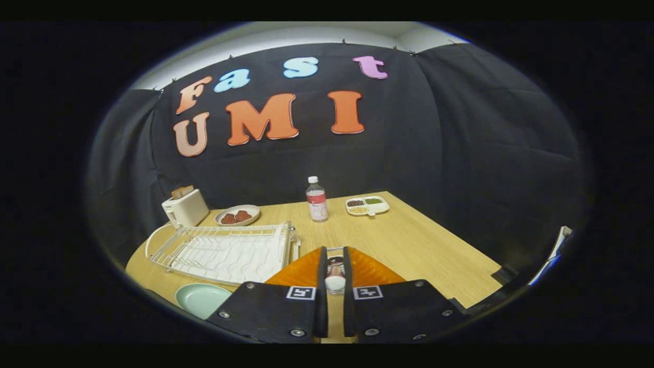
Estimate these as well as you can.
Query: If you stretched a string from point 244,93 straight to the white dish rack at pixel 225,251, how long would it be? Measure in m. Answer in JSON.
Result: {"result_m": 0.783}
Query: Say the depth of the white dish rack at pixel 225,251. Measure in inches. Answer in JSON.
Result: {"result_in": 15.9}
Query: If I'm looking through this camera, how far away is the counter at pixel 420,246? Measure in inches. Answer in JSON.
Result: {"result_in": 15.1}
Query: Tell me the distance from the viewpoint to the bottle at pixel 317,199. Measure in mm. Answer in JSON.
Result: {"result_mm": 546}
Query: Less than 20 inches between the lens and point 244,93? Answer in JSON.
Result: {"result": false}
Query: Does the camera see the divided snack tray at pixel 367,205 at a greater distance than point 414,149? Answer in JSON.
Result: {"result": false}
